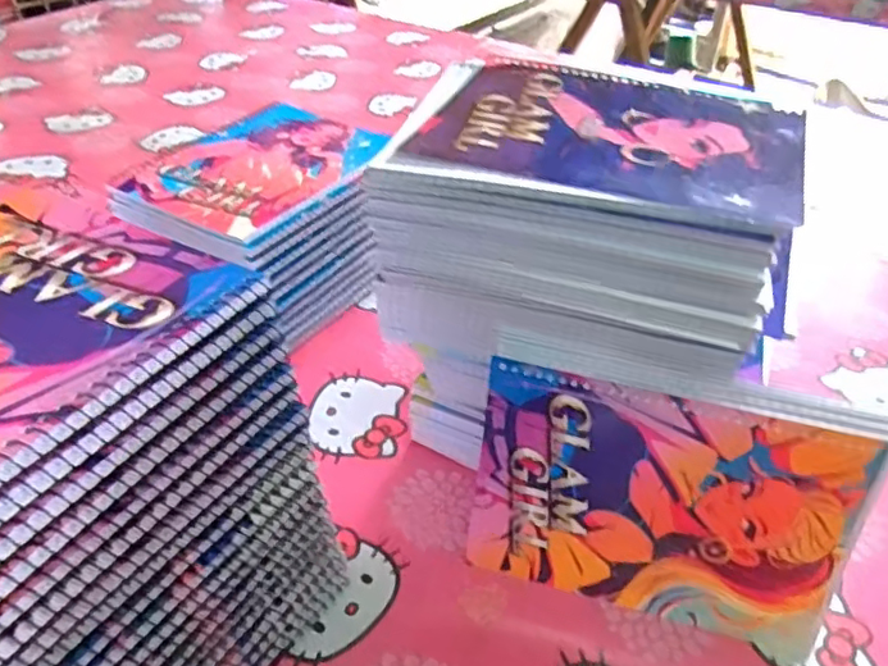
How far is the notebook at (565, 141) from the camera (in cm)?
38.8
